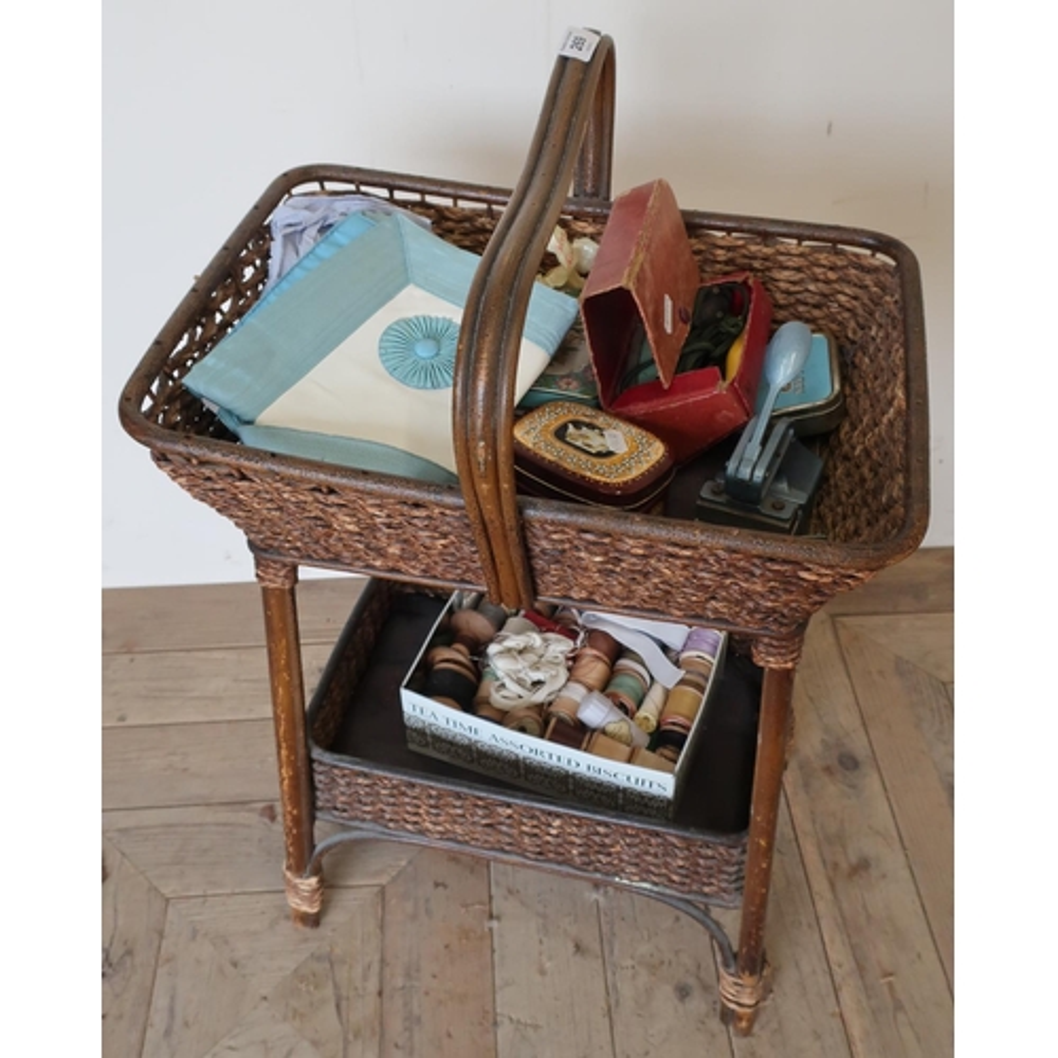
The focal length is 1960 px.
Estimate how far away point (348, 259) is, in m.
1.27
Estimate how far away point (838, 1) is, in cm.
141.4
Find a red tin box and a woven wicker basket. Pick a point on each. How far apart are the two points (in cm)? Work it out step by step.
Red tin box: at (663, 316), depth ≈ 121.3 cm
Woven wicker basket: at (566, 532), depth ≈ 112.0 cm
Offset in the image plane ≈ 14.7 cm
Depth offset = 121.3 − 112.0 = 9.3 cm
Distance = √(offset in the image plane² + depth offset²) = √(14.7² + 9.3²) = 17.4 cm
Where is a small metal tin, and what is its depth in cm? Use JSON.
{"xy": [589, 458], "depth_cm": 117.0}
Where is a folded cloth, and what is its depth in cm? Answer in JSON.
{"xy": [362, 352], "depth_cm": 123.9}
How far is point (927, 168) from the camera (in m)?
1.52
